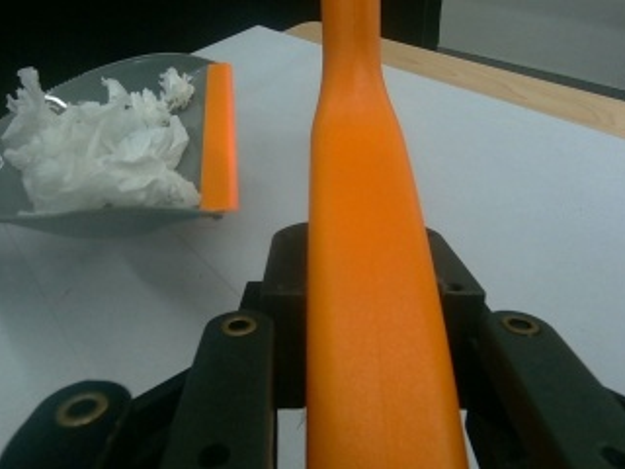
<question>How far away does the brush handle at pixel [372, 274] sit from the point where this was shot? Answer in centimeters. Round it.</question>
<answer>Approximately 8 centimeters.</answer>
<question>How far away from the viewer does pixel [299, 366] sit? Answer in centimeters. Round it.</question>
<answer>Approximately 8 centimeters.</answer>
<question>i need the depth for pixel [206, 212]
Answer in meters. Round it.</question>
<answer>Approximately 0.19 meters.</answer>
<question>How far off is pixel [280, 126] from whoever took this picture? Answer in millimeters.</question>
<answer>Approximately 398 millimeters.</answer>
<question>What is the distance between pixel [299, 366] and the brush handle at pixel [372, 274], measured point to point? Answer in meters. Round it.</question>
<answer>Approximately 0.02 meters.</answer>
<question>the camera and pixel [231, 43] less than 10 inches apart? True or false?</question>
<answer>False.</answer>
